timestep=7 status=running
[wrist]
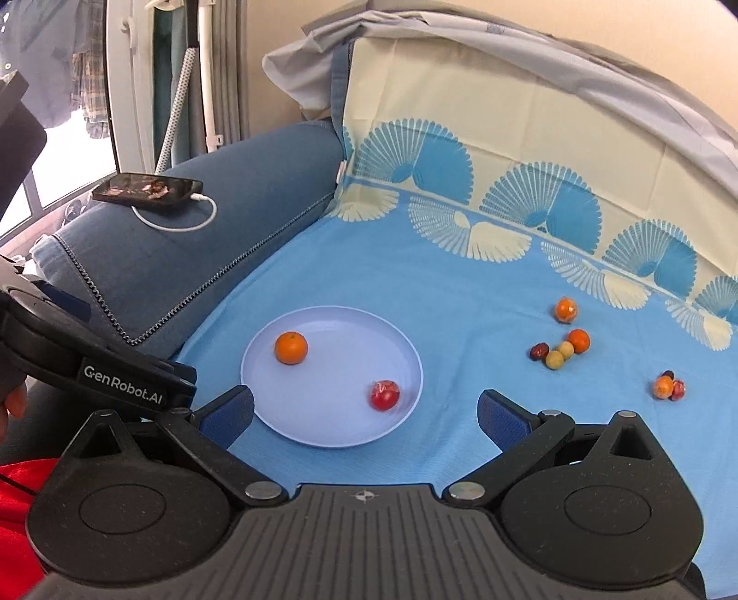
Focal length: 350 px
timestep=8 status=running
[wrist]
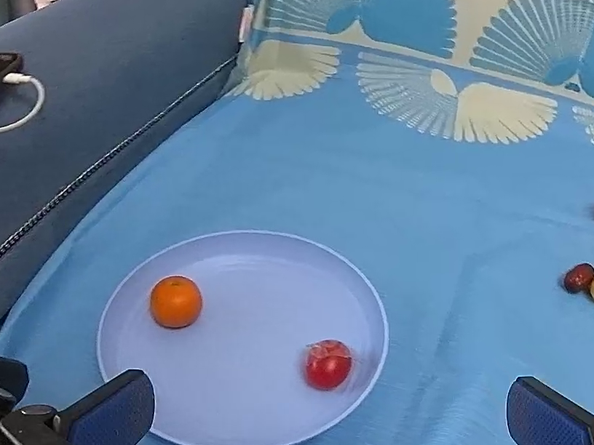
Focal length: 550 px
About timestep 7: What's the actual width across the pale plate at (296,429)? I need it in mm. 197 millimeters.
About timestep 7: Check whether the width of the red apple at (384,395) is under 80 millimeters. Yes.
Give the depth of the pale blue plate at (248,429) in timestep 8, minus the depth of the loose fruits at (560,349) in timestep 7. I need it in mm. -103 millimeters.
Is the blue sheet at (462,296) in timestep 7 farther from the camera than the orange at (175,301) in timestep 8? Yes.
